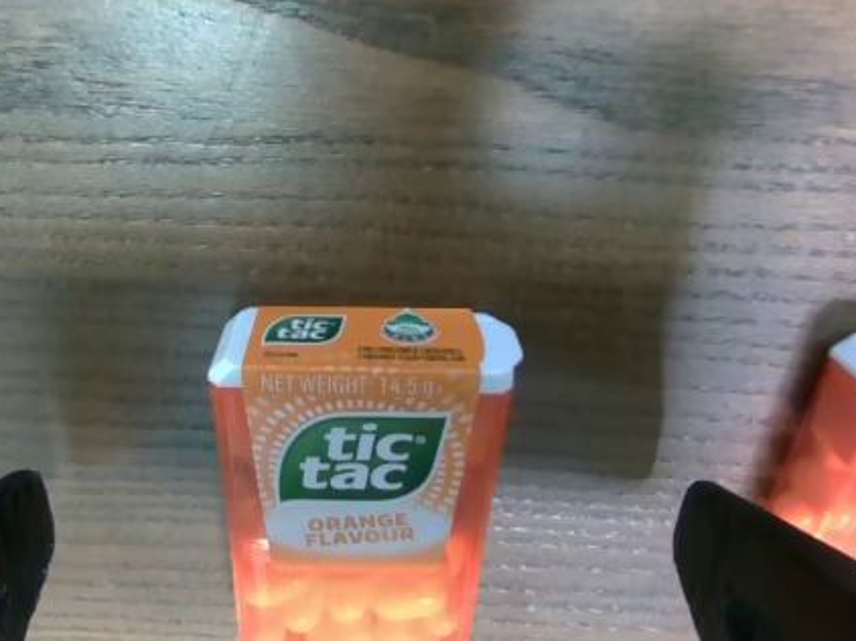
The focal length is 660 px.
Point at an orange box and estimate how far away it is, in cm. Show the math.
Location: (360, 394)
Endpoints: (224, 473), (495, 473)
Size in pixels = 495 - 224 = 271 px
True size ≈ 3.6 cm
Depth = focal length × true size / size in pixels = 660 × 3.6 / 271 = 8.8 cm
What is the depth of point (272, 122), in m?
0.08
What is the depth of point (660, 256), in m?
0.09
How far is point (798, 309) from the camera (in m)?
0.09
